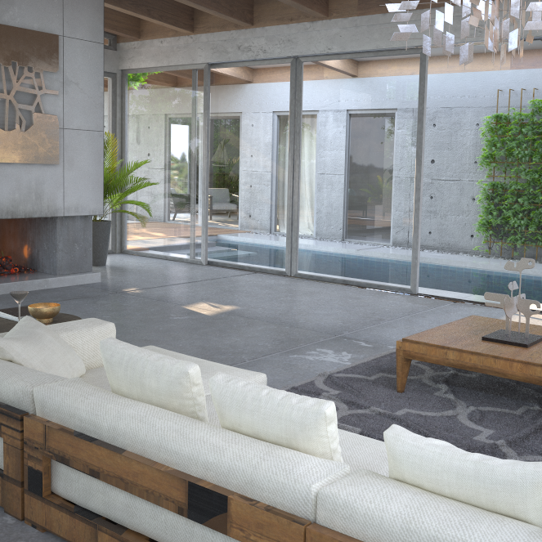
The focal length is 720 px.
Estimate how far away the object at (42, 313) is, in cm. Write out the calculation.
Opposite edges: (28, 308), (60, 308)
True span ≈ 18.6 cm
Apparent span = 60 - 28 = 32 px
Distance = focal length * true span / apparent span = 720 * 18.6 / 32 = 418.5 cm
